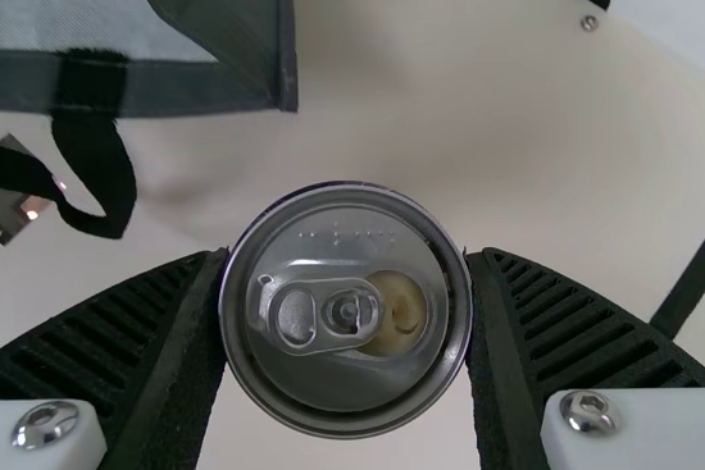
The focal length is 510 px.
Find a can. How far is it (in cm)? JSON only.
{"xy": [345, 301], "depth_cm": 10.5}
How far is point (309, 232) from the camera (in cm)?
11.0
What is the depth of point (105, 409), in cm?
7.3
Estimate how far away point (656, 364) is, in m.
0.076
